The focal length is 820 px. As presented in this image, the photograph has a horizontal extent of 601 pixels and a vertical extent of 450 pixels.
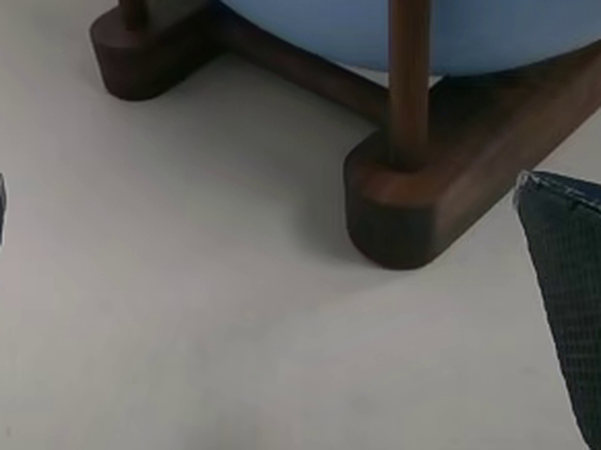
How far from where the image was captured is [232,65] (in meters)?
0.237

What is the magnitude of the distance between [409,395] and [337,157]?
0.068 metres

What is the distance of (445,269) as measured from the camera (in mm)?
182

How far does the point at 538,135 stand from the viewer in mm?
194

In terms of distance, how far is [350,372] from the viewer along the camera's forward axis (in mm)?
165

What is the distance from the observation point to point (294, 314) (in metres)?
0.175

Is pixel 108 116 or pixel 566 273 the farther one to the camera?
pixel 108 116

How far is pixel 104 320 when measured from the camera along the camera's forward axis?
17.5 cm

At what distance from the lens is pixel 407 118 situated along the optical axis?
16.6cm

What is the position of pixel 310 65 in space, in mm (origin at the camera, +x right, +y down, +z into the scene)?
(3, -42, 214)

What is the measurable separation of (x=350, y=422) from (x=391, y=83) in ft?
0.211

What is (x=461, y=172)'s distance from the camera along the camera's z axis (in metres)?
0.176

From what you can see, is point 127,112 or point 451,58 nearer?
point 451,58

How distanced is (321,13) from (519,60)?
0.135 ft

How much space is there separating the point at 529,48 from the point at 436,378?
65mm

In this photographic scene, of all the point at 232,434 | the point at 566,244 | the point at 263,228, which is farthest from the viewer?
the point at 263,228

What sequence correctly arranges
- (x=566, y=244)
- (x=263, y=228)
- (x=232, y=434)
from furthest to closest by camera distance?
(x=263, y=228) → (x=232, y=434) → (x=566, y=244)

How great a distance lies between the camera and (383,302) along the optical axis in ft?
0.578

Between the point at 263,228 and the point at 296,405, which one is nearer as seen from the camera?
the point at 296,405

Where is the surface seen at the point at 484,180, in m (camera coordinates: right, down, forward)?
(0.039, -0.010, 0.182)

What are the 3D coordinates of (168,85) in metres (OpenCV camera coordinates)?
(-0.038, -0.040, 0.230)

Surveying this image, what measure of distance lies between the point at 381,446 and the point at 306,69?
10.2 cm

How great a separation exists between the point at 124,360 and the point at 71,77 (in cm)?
10.7
